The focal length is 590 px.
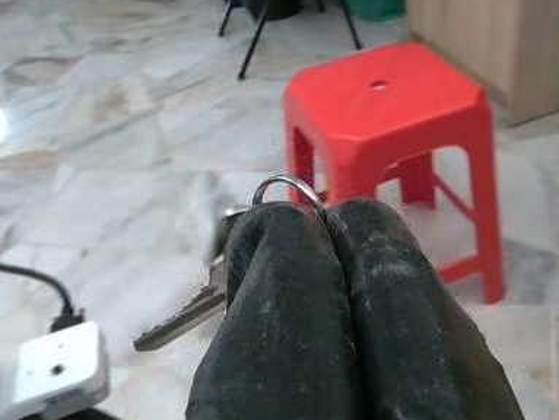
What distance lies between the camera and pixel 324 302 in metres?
0.06

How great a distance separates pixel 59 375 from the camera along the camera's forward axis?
310 millimetres

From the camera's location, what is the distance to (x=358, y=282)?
7.1cm

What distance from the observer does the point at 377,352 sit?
6.1cm

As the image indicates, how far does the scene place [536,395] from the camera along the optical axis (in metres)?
0.90

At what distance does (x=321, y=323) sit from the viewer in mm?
62

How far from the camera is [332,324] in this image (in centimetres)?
6.2

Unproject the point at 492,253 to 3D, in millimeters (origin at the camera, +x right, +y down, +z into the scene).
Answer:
(356, 71, 958)

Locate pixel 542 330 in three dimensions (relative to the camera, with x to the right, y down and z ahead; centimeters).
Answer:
(44.7, 20.4, 97.2)

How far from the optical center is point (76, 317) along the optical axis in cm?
35.7

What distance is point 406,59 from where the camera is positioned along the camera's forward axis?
92.0cm
